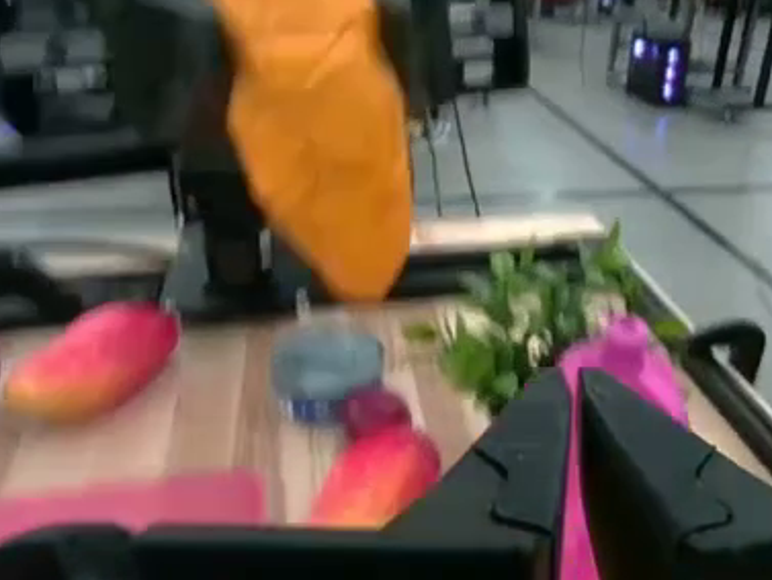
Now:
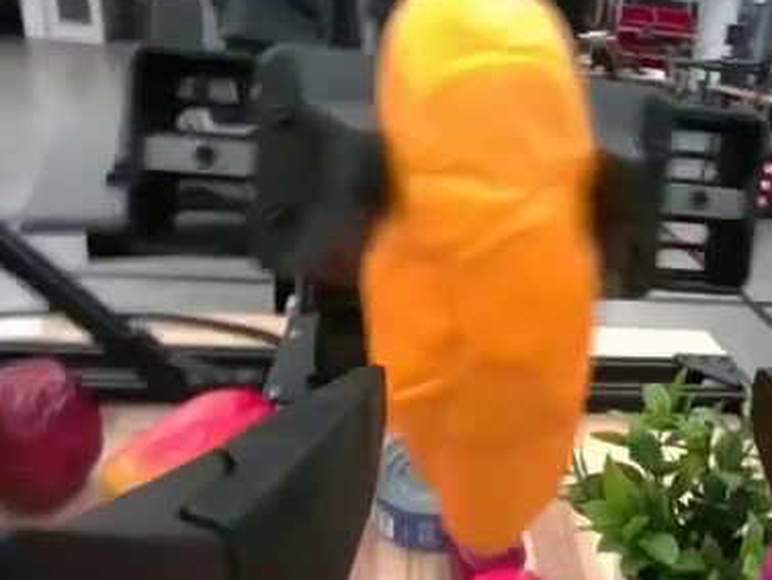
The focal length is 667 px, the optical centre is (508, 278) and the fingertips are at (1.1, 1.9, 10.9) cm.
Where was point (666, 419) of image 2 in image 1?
[513, 278]
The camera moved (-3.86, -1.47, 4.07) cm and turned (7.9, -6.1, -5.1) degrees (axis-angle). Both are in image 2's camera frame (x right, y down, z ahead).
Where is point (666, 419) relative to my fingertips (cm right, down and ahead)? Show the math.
Same point in image 1: (513, 278)
Lens distortion: small
Without the rotation = (513, 278) rotated by (-7.9, 6.1, 5.1) degrees = (581, 374)
Disparity in x = 581 - 666 = -85 px
Pixels from centre = 581 - 508 = 73 px
Depth = (focal length * move right - pixels from centre * move ahead) / disparity = (667 * (-3.86) - 73 * 4.07) / (-85) = (-2574.62 - 297.11) / (-85) = -2871.73 / (-85) = 33.8 cm
Right of the camera = (x - centre x) * depth / focal length = (666 - 508) * 33.8 / 667 = 8.0 cm
Down from the camera = (y - centre y) * depth / focal length = (419 - 278) * 33.8 / 667 = 7.1 cm
From the fingertips = (right, down, depth) - fingertips = (8.0, 7.1, 33.8) - (1.1, 1.9, 10.9) = (6.9, 5.2, 22.9) cm
If I closed now, would that point be between the fingertips? no
